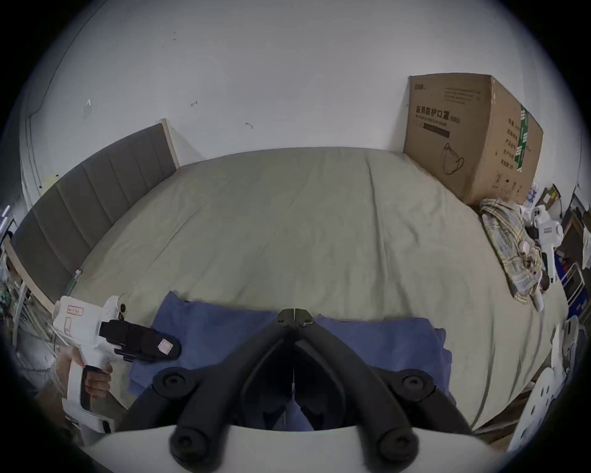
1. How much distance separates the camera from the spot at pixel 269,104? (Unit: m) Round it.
0.77 m
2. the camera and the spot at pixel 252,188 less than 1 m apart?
yes
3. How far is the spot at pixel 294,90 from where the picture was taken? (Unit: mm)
712 mm
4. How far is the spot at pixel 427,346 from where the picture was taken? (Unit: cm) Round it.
16 cm
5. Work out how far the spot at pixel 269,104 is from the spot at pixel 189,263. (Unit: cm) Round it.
90 cm
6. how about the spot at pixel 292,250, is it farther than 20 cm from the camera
yes
